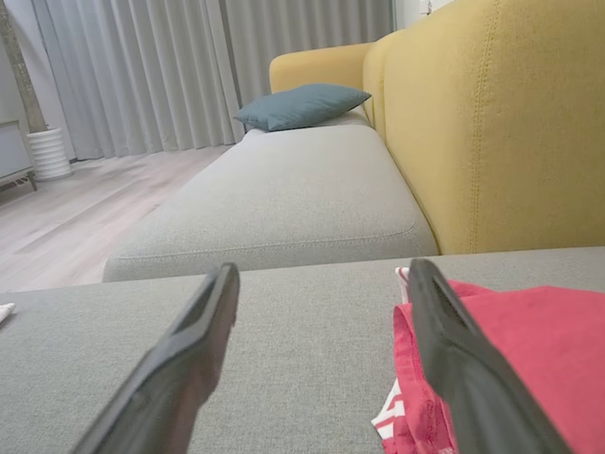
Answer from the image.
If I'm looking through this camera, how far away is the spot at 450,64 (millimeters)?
575mm.
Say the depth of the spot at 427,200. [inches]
29.9in.
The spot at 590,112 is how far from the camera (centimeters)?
48.5cm.
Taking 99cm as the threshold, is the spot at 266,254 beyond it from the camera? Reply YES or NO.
NO.
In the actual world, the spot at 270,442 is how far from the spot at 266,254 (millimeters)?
423mm.
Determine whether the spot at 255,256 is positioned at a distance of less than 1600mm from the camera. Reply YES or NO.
YES.
